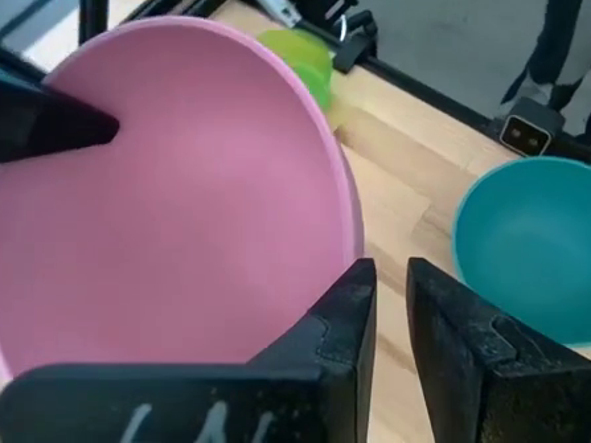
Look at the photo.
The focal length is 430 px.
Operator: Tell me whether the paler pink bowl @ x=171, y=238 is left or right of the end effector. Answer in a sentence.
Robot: Measured against the claw, the paler pink bowl @ x=171, y=238 lies left.
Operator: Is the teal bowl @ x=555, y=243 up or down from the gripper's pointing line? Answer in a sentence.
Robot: To aim directly at the teal bowl @ x=555, y=243, the end effector must shift, in its own frame, down.
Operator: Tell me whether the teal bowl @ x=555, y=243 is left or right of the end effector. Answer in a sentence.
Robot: Measured against the claw, the teal bowl @ x=555, y=243 lies right.
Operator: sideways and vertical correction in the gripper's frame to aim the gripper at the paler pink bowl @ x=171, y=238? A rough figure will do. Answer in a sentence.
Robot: To center the paler pink bowl @ x=171, y=238 on the tool axis, the gripper moves 93 millimeters to the left and 23 millimeters down.
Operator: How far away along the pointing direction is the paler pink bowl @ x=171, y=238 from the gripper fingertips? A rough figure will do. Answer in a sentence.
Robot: Counting only the direction the gripper points, the paler pink bowl @ x=171, y=238 is ahead of the jaw tips by 79 millimeters.
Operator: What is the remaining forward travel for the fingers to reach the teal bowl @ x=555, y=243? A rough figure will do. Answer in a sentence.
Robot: Measured along the approach axis, the fingertips are short of the teal bowl @ x=555, y=243 by 246 millimeters.
